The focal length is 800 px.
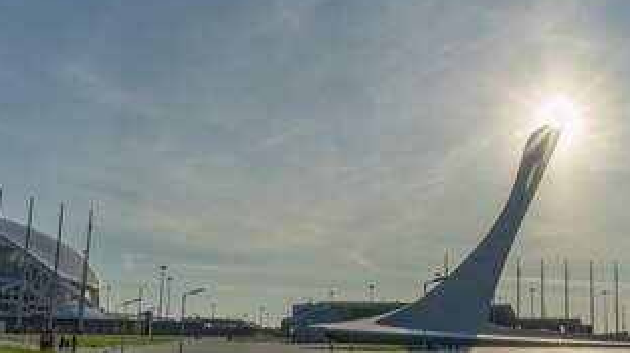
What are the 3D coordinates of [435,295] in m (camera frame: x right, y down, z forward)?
(11.46, 11.40, 75.25)

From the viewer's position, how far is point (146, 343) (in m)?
79.8

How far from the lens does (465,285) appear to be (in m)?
73.8

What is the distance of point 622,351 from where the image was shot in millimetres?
72076

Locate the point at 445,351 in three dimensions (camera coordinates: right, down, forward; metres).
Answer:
(10.69, 14.43, 64.72)

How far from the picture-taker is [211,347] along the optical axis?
72514 mm

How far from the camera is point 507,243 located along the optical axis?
247ft

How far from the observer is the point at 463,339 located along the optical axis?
7072 cm

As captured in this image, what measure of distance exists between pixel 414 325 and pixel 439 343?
14.0 feet

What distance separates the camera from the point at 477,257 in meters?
74.5

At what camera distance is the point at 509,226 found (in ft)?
246

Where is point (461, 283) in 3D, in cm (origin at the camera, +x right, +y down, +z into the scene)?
(1374, 1011, 7390)

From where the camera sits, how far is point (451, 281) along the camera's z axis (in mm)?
74094
